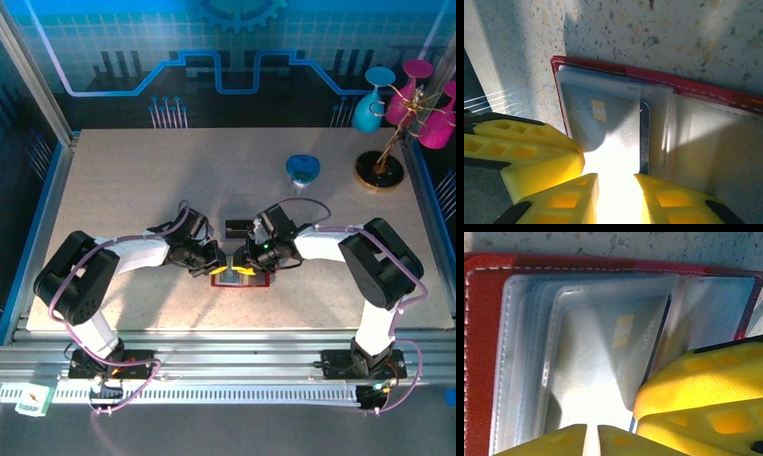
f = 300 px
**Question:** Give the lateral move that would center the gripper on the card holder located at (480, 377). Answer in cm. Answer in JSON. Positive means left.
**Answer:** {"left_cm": 2.9}

